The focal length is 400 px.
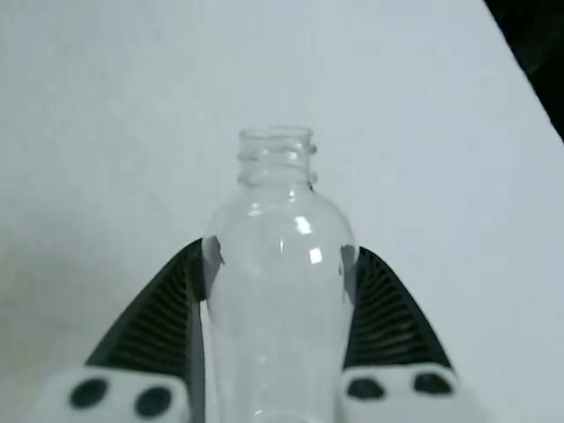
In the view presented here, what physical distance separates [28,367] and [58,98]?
6.28 inches

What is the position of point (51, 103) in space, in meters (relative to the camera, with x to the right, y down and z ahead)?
(-0.149, -0.067, 0.248)

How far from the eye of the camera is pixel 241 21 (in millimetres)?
318

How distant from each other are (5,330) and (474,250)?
0.302 meters

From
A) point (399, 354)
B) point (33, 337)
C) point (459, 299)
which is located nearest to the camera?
point (399, 354)

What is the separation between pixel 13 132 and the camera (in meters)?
0.235

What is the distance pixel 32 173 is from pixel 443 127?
306 mm

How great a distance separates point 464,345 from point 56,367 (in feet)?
0.804

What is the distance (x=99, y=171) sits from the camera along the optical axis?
242mm

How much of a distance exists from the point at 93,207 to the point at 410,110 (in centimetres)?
25.4

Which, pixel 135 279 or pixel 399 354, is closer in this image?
pixel 399 354

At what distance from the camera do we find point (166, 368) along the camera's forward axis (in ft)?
0.279

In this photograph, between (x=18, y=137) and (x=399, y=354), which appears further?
(x=18, y=137)

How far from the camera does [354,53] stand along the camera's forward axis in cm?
34.2

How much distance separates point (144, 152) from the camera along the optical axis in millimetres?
255

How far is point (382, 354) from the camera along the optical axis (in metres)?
0.090

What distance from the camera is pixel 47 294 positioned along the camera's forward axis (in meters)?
0.211

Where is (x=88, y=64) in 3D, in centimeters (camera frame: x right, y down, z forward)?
(-13.4, -9.8, 26.5)

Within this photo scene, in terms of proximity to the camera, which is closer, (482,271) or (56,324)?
(56,324)

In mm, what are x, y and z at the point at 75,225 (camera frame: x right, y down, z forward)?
(-122, 8, 227)

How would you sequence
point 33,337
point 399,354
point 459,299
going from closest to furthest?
point 399,354 → point 33,337 → point 459,299

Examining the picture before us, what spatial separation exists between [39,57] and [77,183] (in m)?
0.093

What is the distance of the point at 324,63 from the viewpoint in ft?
1.075
